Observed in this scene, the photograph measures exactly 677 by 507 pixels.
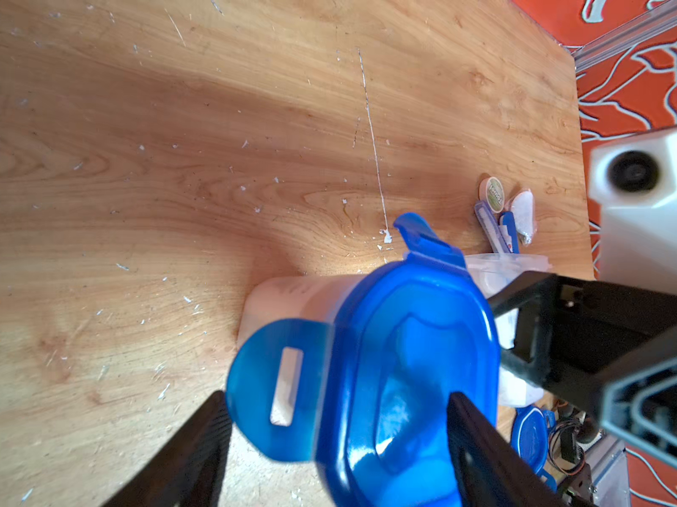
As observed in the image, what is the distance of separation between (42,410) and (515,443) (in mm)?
465

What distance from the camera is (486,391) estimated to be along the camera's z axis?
0.121 meters

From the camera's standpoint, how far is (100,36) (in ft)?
0.559

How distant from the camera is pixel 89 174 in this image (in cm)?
16.5

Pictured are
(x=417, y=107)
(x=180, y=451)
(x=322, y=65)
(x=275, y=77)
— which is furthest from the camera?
(x=417, y=107)

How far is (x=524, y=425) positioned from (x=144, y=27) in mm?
551

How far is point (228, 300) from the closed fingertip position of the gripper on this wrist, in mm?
132

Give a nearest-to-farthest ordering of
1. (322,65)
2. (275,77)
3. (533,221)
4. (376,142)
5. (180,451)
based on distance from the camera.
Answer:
(180,451) < (275,77) < (322,65) < (376,142) < (533,221)

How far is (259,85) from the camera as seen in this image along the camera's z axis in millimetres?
221

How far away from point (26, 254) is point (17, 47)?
104 mm

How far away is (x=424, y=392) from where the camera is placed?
0.104m

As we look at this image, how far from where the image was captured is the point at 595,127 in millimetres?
617

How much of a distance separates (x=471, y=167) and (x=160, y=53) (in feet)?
1.112

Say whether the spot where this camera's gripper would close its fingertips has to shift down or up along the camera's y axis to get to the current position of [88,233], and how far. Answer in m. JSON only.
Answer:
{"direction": "up", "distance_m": 0.058}

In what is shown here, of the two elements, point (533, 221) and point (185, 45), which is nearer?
point (185, 45)

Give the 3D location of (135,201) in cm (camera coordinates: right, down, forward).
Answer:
(-12.4, -3.0, 17.6)

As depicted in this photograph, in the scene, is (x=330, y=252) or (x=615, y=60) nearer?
(x=330, y=252)

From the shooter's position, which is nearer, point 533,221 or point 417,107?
point 417,107

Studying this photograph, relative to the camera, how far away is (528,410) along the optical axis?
0.387 metres

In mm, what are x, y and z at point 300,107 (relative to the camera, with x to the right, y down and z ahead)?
(-32, -116, 239)

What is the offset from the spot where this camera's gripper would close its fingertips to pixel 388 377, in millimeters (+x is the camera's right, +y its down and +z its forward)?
(15, -9, 0)

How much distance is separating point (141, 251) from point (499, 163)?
0.433 meters

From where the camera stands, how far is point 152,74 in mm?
183

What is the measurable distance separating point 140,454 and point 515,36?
25.98 inches

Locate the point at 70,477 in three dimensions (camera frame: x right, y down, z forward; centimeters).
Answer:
(-14.1, 11.1, 15.6)

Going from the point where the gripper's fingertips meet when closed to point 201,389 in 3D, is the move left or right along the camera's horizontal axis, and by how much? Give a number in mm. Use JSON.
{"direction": "left", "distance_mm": 91}

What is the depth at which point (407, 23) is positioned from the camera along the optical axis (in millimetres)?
315
